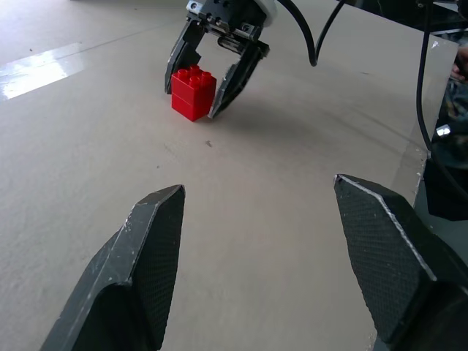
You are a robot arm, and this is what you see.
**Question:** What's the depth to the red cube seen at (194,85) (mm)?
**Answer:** Its depth is about 259mm.

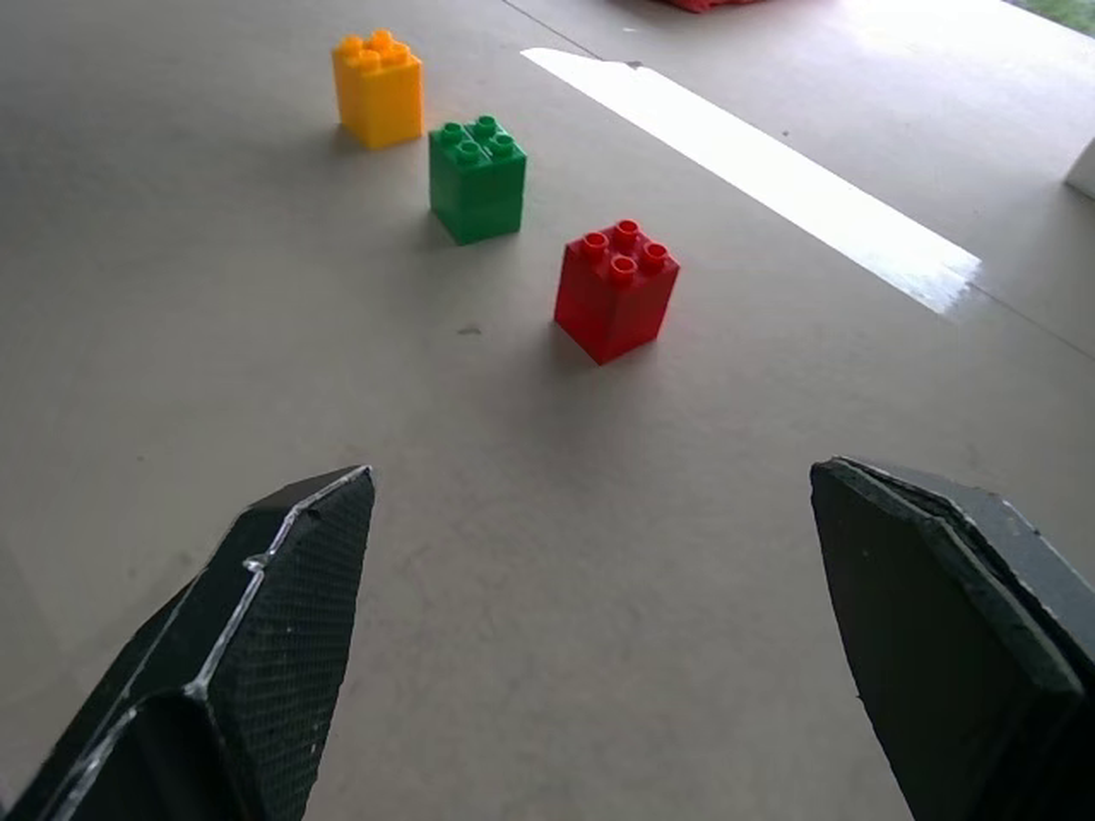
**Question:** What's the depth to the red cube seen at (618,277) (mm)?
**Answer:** Its depth is about 229mm.

